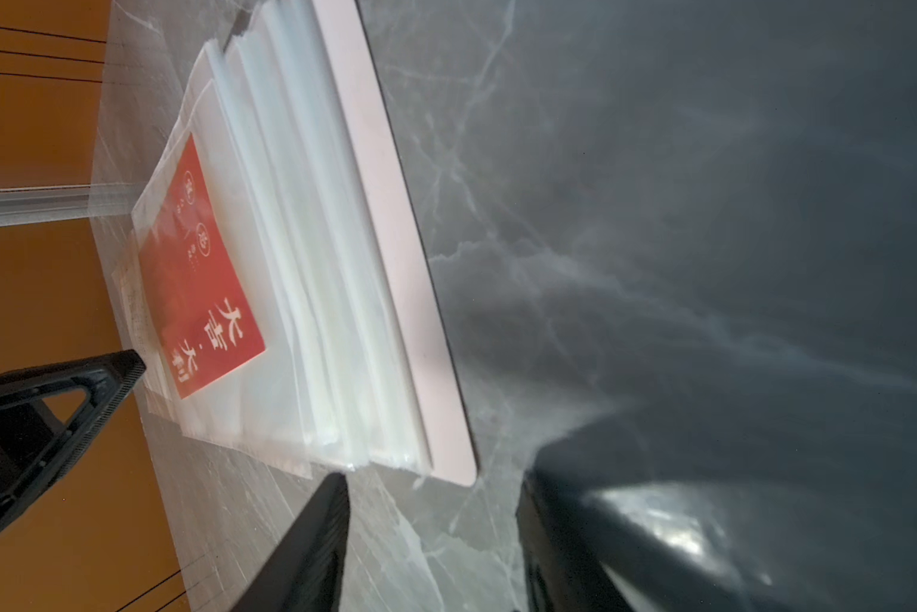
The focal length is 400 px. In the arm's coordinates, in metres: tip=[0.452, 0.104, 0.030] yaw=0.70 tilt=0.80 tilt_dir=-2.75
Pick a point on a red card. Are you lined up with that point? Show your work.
Red card: pixel (195, 295)
Where the gripper would land if lowered straight down: (482, 455)
Gap right in the image ≈ -0.177 m
Gap up in the image ≈ 0.006 m
Image right, in the arm's axes = (cos(yaw), sin(yaw)) = (cos(0.70), sin(0.70)) = (0.765, 0.644)
Image up, in the arm's axes = (-sin(yaw), cos(yaw)) = (-0.644, 0.765)
Move = gap right · image right + gap up · image up = -0.177 · (0.765, 0.644) + 0.006 · (-0.644, 0.765) = (-0.139, -0.109) m
Target = tip + move = (0.452, 0.104) + (-0.139, -0.109) = (0.313, -0.005) m
Distance to move = √((-0.139)² + (-0.109)²) = 0.177 m
Lined up (within 0.02 m)? 0.177 ≥ 0.02, so no
